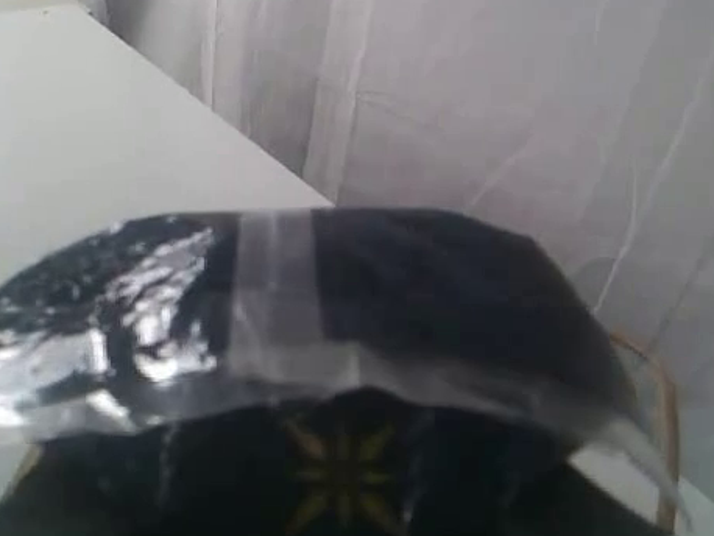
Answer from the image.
<question>Looking at this photo, would you say the spot at pixel (371, 72) is nearer to the camera than the spot at pixel (493, 69)? True or false?</question>
<answer>false</answer>
<question>How far into the scene is the spot at pixel (599, 179), counting from the camera?</question>
<answer>The spot at pixel (599, 179) sits about 64.1 centimeters away.</answer>
<question>Say the depth of the pale curtain at (513, 45).</question>
<answer>Its depth is about 64.7 centimeters.</answer>
